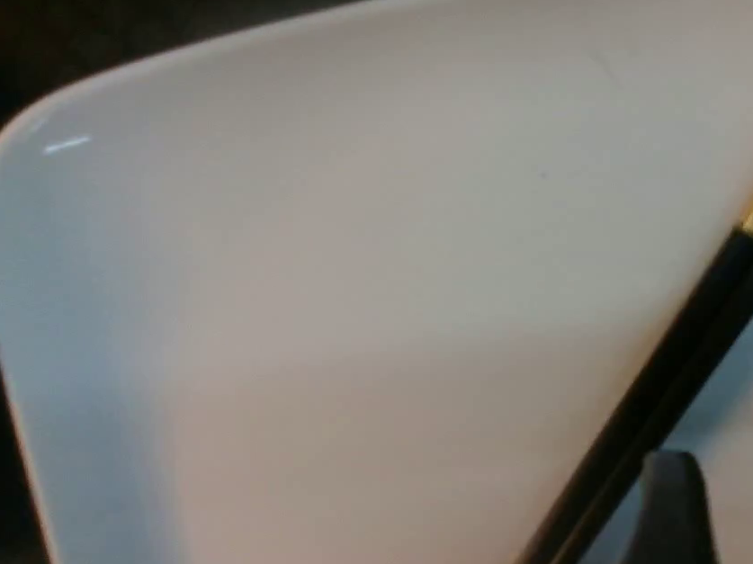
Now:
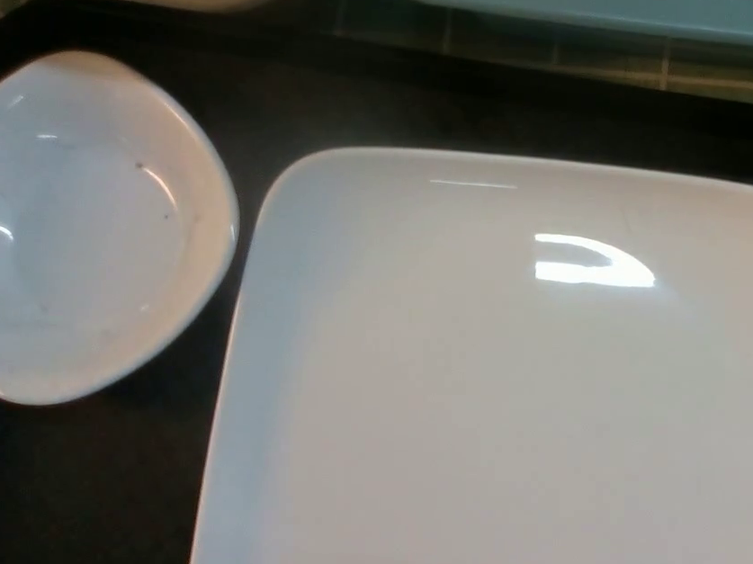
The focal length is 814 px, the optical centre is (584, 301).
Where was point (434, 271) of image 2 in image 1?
[289, 255]
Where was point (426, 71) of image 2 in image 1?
out of view
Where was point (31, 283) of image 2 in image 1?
out of view
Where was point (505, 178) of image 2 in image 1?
[347, 50]
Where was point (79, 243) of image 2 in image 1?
out of view
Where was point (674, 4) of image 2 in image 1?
out of view
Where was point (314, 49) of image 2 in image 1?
out of view
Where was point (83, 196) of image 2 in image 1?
out of view
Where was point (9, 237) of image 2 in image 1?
out of view
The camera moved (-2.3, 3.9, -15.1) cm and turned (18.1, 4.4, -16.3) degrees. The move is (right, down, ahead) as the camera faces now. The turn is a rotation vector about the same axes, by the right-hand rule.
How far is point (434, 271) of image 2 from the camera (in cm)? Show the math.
Same point in image 1: (289, 255)
Lens distortion: small
Corrected for the turn = (289, 255) rotated by (-18.1, -4.4, 16.3) degrees = (200, 420)
Shift in x = 200 - 434 = -234 px
Pixels from centre = 200 - 584 = -384 px
Depth = (focal length · move right - pixels from centre · move ahead) / shift = (814 · (-2.3) - (-384) · (-15.1)) / (-234) = (-1872.2 - 5798.4) / (-234) = -7670.6 / (-234) = 32.8 cm
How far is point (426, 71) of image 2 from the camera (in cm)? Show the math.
Same point in image 1: out of view, so can't triangulate
Depth by eye ≈ 34.2 cm
